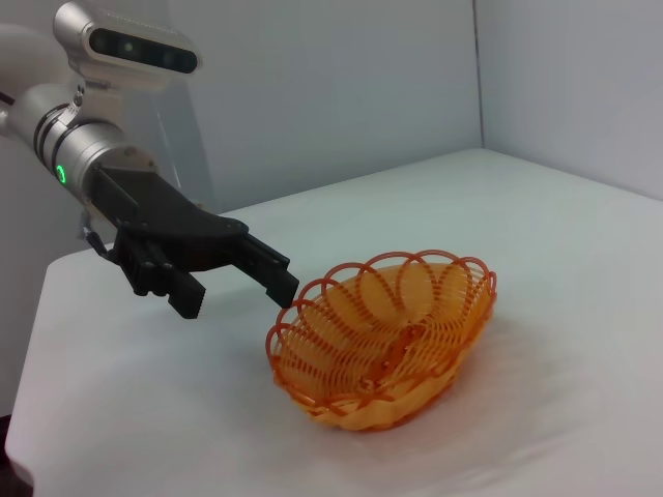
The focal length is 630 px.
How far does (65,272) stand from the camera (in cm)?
70.6

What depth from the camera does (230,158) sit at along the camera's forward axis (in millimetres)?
825

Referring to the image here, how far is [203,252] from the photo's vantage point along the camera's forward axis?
36.7 cm

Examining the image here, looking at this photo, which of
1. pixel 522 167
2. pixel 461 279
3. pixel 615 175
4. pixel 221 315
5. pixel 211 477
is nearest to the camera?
pixel 211 477

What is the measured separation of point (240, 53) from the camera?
2.556 ft

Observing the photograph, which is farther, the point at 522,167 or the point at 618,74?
the point at 522,167

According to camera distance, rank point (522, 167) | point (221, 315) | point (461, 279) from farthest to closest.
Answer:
point (522, 167), point (221, 315), point (461, 279)

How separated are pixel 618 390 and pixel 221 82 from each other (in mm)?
598

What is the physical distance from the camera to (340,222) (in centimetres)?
70.9

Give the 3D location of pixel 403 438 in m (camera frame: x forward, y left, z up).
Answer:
(0.357, -0.037, -0.107)

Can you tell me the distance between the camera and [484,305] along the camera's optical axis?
1.353 ft

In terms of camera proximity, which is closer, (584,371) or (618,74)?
(584,371)

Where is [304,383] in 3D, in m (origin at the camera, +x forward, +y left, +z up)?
(0.403, 0.022, -0.086)

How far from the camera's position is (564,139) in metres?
0.730

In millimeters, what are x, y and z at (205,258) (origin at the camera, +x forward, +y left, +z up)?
(371, 79, -5)

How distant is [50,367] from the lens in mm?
505

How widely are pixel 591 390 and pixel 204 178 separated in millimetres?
621

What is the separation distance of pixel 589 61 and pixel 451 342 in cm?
39.9

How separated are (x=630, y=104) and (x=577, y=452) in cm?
41.7

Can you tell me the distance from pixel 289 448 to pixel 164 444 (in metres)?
0.083

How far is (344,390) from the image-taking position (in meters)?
0.399

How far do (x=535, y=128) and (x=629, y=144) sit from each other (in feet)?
0.523

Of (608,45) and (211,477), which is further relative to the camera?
(608,45)
